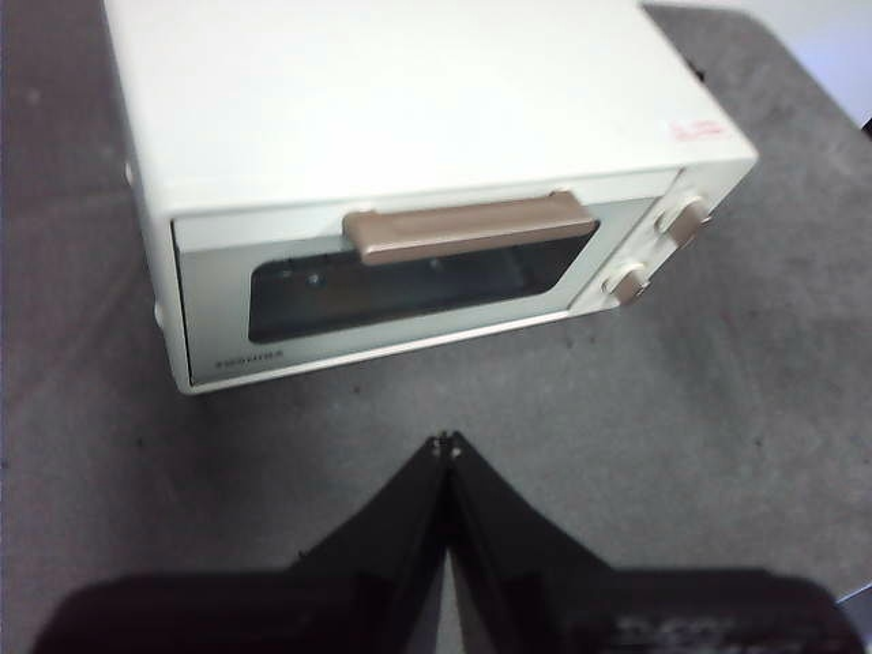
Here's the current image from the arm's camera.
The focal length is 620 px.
The depth at the handle @ column 453, row 230 is 30.3 cm.
I need to move sideways to line up with the handle @ column 453, row 230, and the move is 0.2 cm right.
